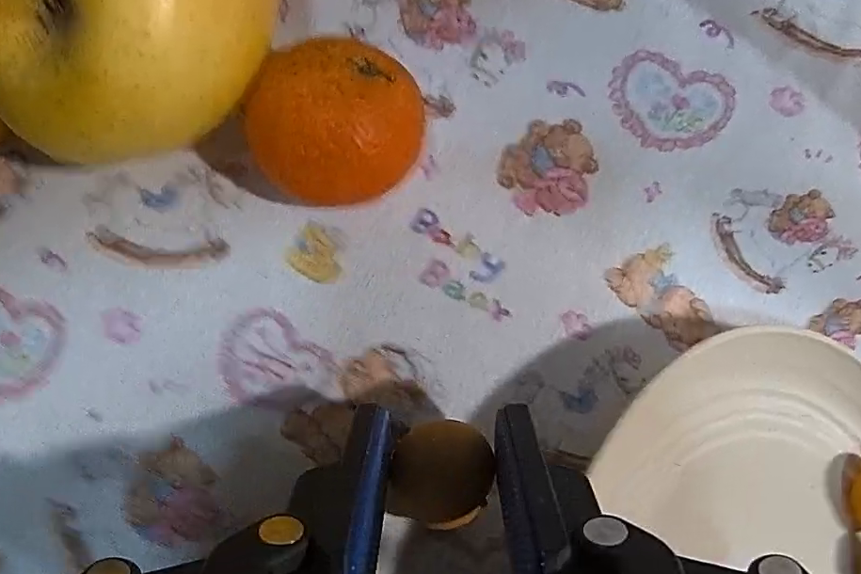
The range from the camera to the mandarin @ column 334, row 114 is 13.8 cm.
The real-world width of the mandarin @ column 334, row 114 is close to 4.8 cm.
